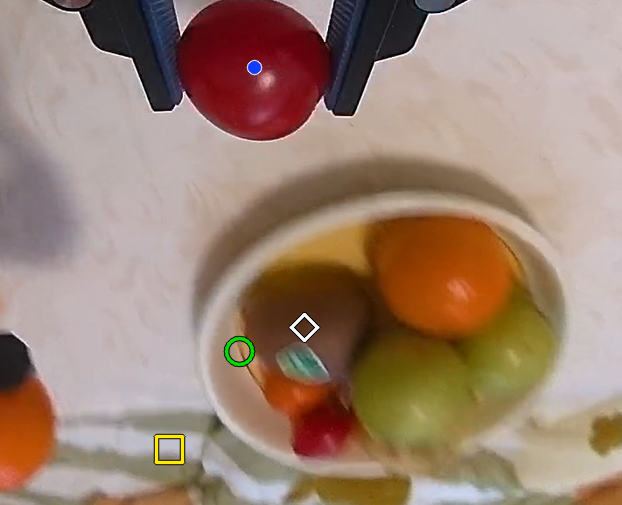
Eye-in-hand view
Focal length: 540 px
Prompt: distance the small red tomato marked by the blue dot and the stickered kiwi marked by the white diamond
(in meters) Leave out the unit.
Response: 0.157

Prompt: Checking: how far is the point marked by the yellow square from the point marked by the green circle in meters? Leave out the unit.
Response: 0.479

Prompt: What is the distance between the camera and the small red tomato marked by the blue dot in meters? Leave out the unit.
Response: 0.102

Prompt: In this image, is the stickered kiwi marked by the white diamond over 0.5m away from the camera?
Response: no

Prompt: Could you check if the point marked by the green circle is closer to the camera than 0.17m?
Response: no

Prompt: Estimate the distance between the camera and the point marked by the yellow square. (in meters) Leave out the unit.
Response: 0.693

